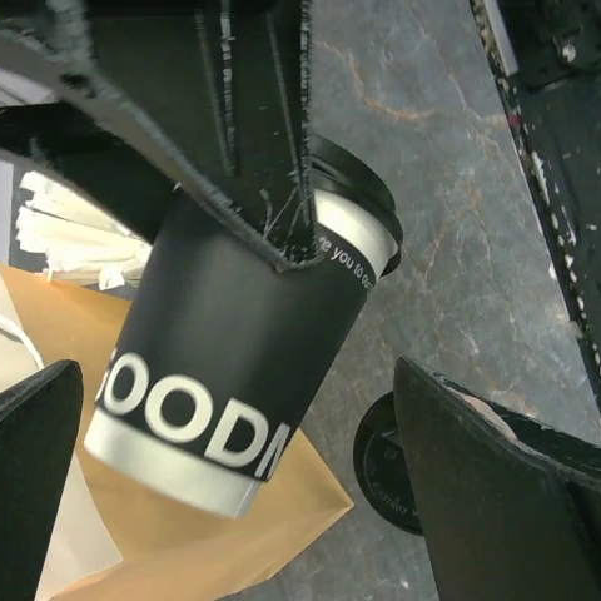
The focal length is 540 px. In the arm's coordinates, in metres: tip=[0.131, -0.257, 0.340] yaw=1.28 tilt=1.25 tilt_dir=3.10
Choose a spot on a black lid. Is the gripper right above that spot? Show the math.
Black lid: at (383, 478)
Spot straight below the gripper: (269, 376)
Gap right in the image ≈ -0.048 m (as if seen from straight overhead; perspective puts the point's pixel right of the landing spot)
Gap up in the image ≈ -0.036 m
Image right, in the arm's axes = (cos(yaw), sin(yaw)) = (cos(1.28), sin(1.28)) = (0.287, 0.958)
Image up, in the arm's axes = (-sin(yaw), cos(yaw)) = (-0.958, 0.287)
Move = gap right × image right + gap up × image up = -0.048 × (0.287, 0.958) + (-0.036) × (-0.958, 0.287) = (0.021, -0.056) m
New position = tip + move = (0.131, -0.257) + (0.021, -0.056) = (0.152, -0.313) m
Distance to move = √(0.021² + (-0.056)²) = 0.060 m
Lined up (within 0.02 m)? 0.060 ≥ 0.02, so no
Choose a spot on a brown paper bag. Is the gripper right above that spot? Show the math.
Brown paper bag: at (199, 556)
Spot straight below the gripper: (269, 376)
Gap right in the image ≈ -0.129 m
Gap up in the image ≈ -0.077 m
Image right, in the arm's axes = (cos(yaw), sin(yaw)) = (cos(1.28), sin(1.28)) = (0.287, 0.958)
Image up, in the arm's axes = (-sin(yaw), cos(yaw)) = (-0.958, 0.287)
Move = gap right × image right + gap up × image up = -0.129 × (0.287, 0.958) + (-0.077) × (-0.958, 0.287) = (0.037, -0.146) m
New position = tip + move = (0.131, -0.257) + (0.037, -0.146) = (0.168, -0.403) m
Distance to move = √(0.037² + (-0.146)²) = 0.151 m
Lined up (within 0.02 m)? 0.151 ≥ 0.02, so no
